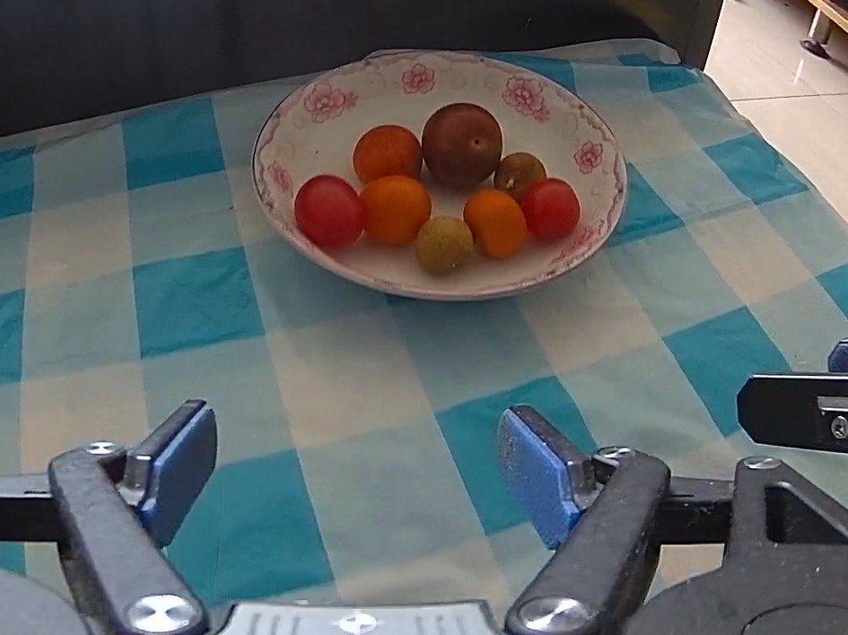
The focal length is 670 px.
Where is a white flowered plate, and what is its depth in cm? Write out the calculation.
Location: (307, 137)
Edges: (253, 176), (625, 176)
Span in the image = 625 - 253 = 372 px
True span ~ 17.8 cm
Depth = focal length * true span / span in the image = 670 * 17.8 / 372 = 32.1 cm
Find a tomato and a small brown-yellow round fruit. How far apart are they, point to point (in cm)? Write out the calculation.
Tomato: pixel (327, 206), depth ~ 28.8 cm
Small brown-yellow round fruit: pixel (441, 242), depth ~ 28.5 cm
Difference across the image ~ 5.1 cm
Depth difference = 28.8 - 28.5 = 0.3 cm
Total distance = sqrt(difference across the image**2 + depth difference**2) = sqrt(5.1**2 + 0.3**2) = 5.1 cm
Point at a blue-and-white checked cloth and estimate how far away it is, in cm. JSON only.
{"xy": [33, 295], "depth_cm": 29.8}
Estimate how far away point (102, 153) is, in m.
0.36
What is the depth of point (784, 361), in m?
0.26
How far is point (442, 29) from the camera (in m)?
0.40
